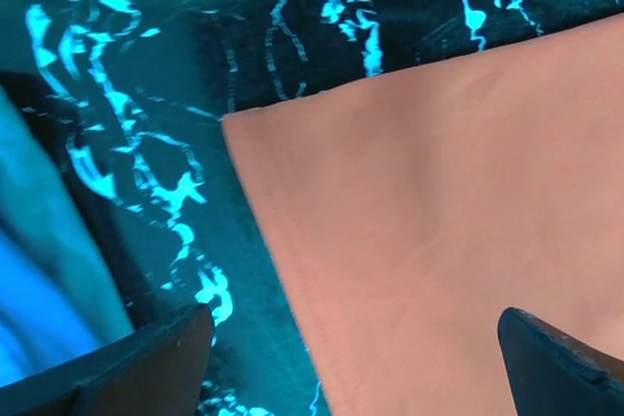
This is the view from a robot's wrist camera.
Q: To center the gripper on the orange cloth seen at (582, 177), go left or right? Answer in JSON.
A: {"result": "right"}
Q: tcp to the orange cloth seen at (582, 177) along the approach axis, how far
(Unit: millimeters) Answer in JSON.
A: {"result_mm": 79}
